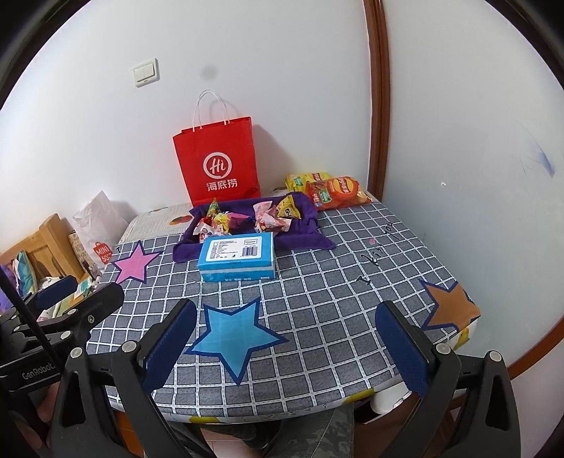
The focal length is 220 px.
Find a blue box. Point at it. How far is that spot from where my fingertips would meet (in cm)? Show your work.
Where the fingertips would meet: at (288, 299), depth ~ 12.9 cm
Blue box: at (245, 256), depth ~ 41.7 cm
Forward = object depth - fingertip depth = 41.7 - 12.9 = 28.8 cm
Right of the fingertips ~ -8.0 cm
Down from the fingertips ~ -0.4 cm
Distance = sqrt(forward**2 + right**2 + down**2) = sqrt(28.8**2 + (-8.0)**2 + (-0.4)**2) = 29.9 cm
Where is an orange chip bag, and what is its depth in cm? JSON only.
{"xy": [333, 193], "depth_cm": 63.1}
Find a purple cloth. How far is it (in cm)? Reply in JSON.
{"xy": [302, 234], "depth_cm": 54.6}
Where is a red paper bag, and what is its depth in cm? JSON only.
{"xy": [216, 155], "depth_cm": 56.4}
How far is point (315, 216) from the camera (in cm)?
53.8
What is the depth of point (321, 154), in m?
0.758
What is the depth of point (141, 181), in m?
0.657
